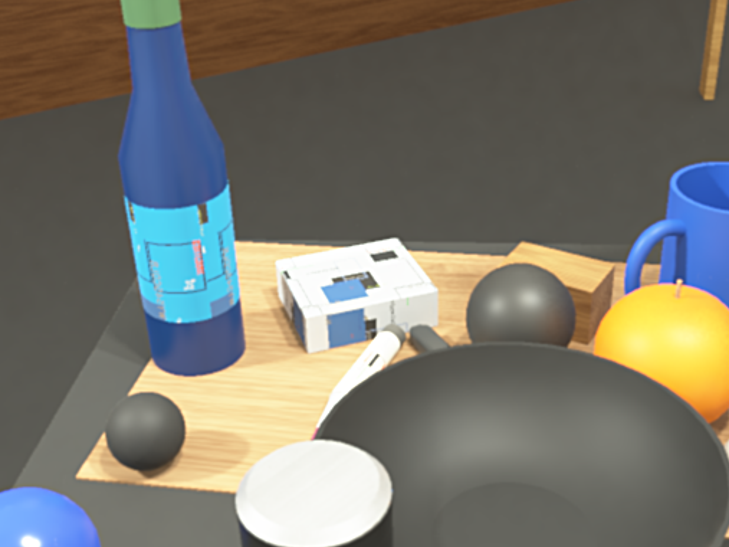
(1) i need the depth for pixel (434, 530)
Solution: 50.5 cm
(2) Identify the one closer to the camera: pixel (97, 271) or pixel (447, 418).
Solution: Pixel (447, 418)
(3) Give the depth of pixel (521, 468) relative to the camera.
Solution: 54.0 cm
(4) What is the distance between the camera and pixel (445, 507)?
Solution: 51.8 cm
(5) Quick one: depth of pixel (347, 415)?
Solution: 51.8 cm
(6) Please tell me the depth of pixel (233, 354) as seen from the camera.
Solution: 64.3 cm
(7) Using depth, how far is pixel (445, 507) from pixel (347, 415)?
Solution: 6.8 cm
